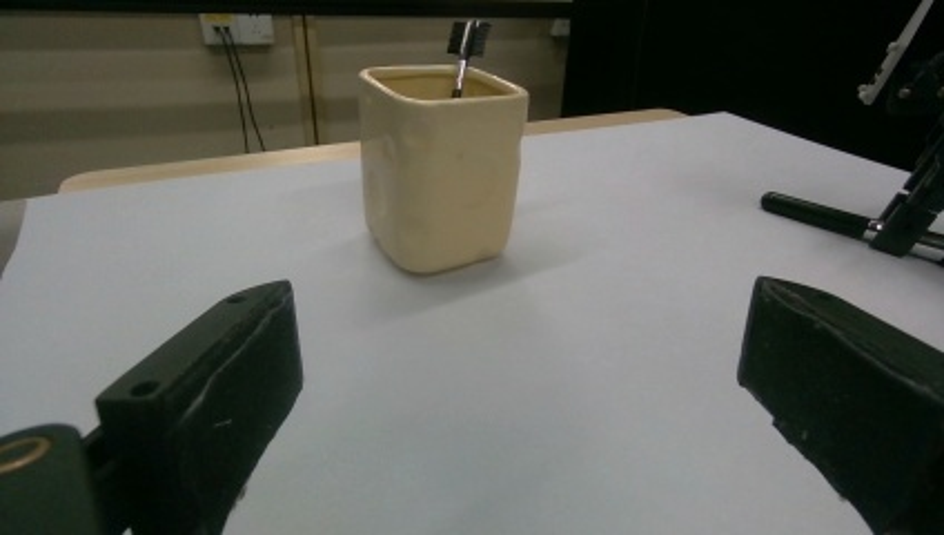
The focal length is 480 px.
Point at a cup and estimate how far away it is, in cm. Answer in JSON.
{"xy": [441, 141], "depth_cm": 25.1}
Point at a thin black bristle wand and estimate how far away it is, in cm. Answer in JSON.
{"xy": [470, 32], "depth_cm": 31.3}
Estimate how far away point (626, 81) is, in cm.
151.5
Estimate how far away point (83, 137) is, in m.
1.168
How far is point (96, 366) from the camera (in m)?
0.223
